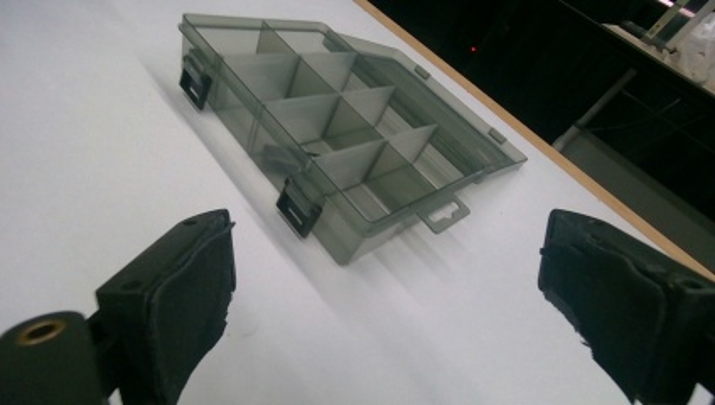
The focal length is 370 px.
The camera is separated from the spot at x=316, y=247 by 0.21 m.
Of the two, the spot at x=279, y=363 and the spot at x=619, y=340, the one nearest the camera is the spot at x=619, y=340.
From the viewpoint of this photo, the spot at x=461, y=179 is 0.24 m away.
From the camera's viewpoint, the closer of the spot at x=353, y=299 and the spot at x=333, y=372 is the spot at x=333, y=372.
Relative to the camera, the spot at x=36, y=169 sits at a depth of 0.18 m.
